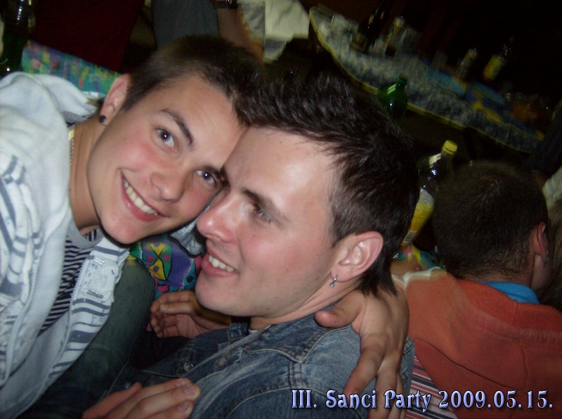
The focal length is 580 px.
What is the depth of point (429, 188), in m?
1.361
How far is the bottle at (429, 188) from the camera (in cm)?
140.6
